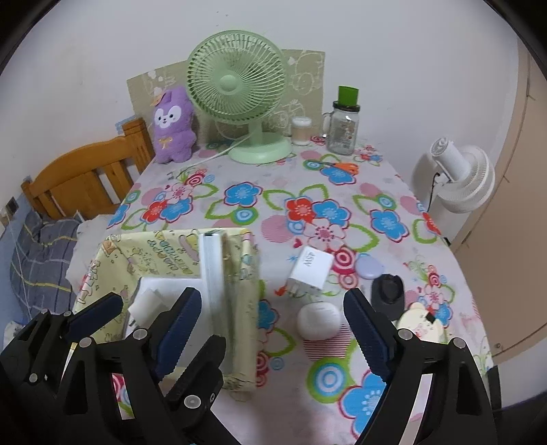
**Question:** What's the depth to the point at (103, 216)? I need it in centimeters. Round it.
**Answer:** 49 centimeters

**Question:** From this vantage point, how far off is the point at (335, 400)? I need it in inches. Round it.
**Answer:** 7 inches

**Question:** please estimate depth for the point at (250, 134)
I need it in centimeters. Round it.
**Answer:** 50 centimeters

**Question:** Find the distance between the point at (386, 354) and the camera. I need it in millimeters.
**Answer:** 64 millimeters

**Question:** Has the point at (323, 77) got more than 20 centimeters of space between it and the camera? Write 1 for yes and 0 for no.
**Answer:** 1

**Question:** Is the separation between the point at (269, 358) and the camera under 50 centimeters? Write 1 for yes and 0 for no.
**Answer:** 1

